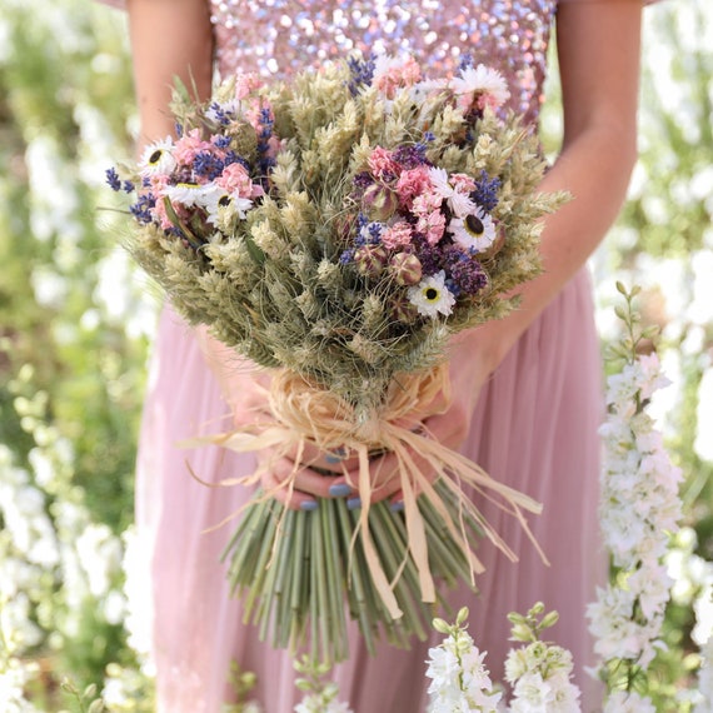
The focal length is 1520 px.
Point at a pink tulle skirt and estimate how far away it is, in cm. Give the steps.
Location: (500, 439)
Endpoints: (151, 578), (598, 462)
Apparent size = √((598 - 151)² + (578 - 462)²) = 462 px
True size ≈ 41.9 cm
Distance = focal length × true size / apparent size = 1520 × 41.9 / 462 = 137.9 cm
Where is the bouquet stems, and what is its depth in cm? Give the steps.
Location: (337, 574)
Endpoints: (229, 579), (467, 567)
Apparent size = √((467 - 229)² + (579 - 567)²) = 238 px
True size ≈ 18.9 cm
Distance = focal length × true size / apparent size = 1520 × 18.9 / 238 = 120.7 cm
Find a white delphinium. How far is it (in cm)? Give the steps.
Location: (632, 517)
Endpoints: (628, 708), (636, 288)
Apparent size = √((636 - 628)² + (708 - 288)²) = 420 px
True size ≈ 32.3 cm
Distance = focal length × true size / apparent size = 1520 × 32.3 / 420 = 116.9 cm
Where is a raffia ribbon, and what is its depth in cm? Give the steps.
Location: (382, 435)
Endpoints: (267, 395), (544, 556)
Apparent size = √((544 - 267)² + (556 - 395)²) = 320 px
True size ≈ 24.0 cm
Distance = focal length × true size / apparent size = 1520 × 24.0 / 320 = 114.0 cm
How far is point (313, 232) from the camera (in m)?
1.023
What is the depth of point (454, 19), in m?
1.251
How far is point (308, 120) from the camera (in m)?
1.049
